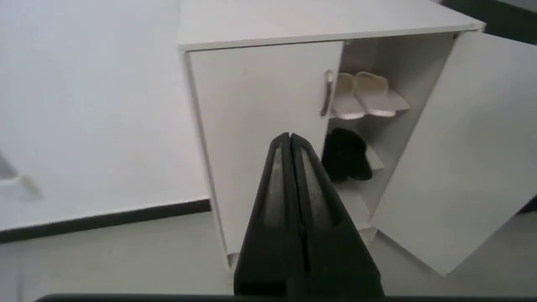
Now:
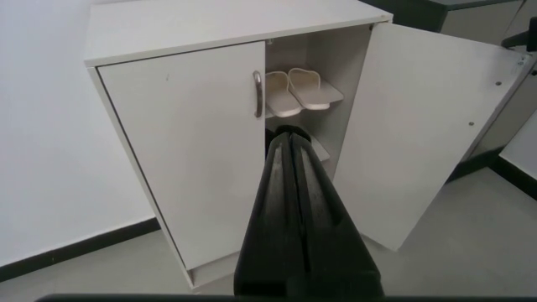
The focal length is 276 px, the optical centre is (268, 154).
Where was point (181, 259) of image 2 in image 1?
[224, 243]
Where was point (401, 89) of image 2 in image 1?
[480, 104]
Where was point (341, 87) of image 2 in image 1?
[410, 96]
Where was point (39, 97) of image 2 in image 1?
[124, 76]
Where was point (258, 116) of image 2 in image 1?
[322, 115]
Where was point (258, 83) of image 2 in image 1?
[328, 82]
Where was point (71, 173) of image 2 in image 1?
[138, 147]
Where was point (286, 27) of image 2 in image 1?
[368, 29]
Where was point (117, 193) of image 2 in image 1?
[173, 172]
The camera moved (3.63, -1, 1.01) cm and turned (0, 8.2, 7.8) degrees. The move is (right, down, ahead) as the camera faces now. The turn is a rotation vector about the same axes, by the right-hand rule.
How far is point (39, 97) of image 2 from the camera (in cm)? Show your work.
Match in image 1: (124, 76)
Lens distortion: small
Corrected for the turn = (124, 76) rotated by (0, -8.2, -7.8) degrees = (59, 94)
Disparity in x = 59 - 39 = 20 px
Pixels from centre = 59 - 268 = -209 px
Depth = (focal length × move right - pixels from centre × move ahead) / disparity = (276 × 3.63 - (-209) × 1.01) / 20 = (1001.88 - (-211.09)) / 20 = 1212.97 / 20 = 60.6 cm
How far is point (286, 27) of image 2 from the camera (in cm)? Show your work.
Match in image 1: (368, 29)
Lens distortion: small
Corrected for the turn = (368, 29) rotated by (0, -8.2, -7.8) degrees = (308, 24)
Disparity in x = 308 - 286 = 22 px
Pixels from centre = 308 - 268 = 40 px
Depth = (focal length × move right - pixels from centre × move ahead) / disparity = (276 × 3.63 - 40 × 1.01) / 22 = (1001.88 - 40.4) / 22 = 961.48 / 22 = 43.7 cm
